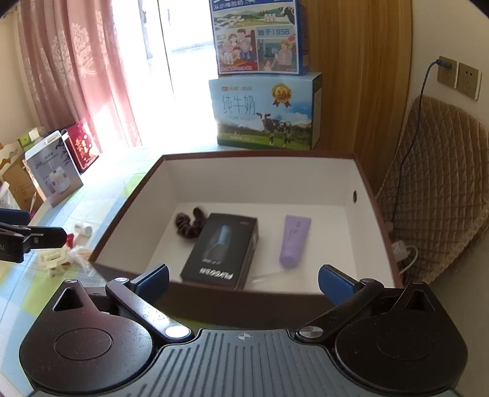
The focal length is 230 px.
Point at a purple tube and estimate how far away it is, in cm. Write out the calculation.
Location: (296, 231)
Opposite edges: (282, 240), (304, 244)
Apparent size = √((304 - 282)² + (244 - 240)²) = 22 px
Actual size ≈ 3.5 cm
Distance from the camera = focal length × actual size / apparent size = 230 × 3.5 / 22 = 36.6 cm
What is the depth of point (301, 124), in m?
0.488
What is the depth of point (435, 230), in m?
0.447
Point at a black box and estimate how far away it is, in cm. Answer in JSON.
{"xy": [221, 255], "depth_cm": 30.4}
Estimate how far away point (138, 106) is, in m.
1.348
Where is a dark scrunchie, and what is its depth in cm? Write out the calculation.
Location: (187, 231)
Opposite edges: (177, 228), (206, 219)
Apparent size = √((206 - 177)² + (228 - 219)²) = 30 px
Actual size ≈ 5.1 cm
Distance from the camera = focal length × actual size / apparent size = 230 × 5.1 / 30 = 39.1 cm
